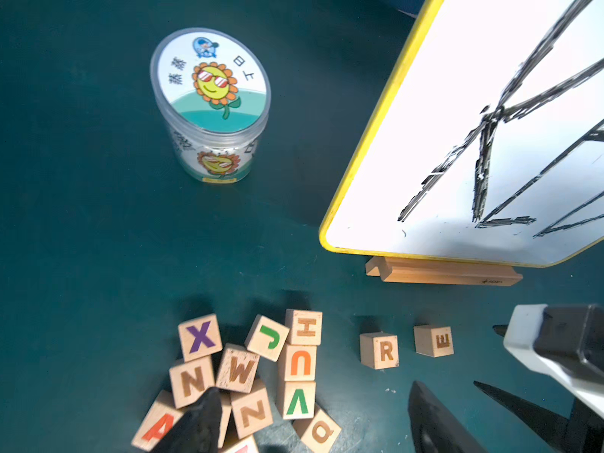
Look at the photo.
With the gripper as reference, the whiteboard @ (525, 125) sits to the right.
Getting the TCP in line with the round labelled jar @ (210, 83) takes 0.074m left and 0.103m up.
The forward distance from the fingertips along the gripper's pointing direction to the round labelled jar @ (210, 83) is 0.151m.
Projected onto the approach axis, the distance from the fingertips to the wooden stand @ (394, 269) comes to 0.147m.
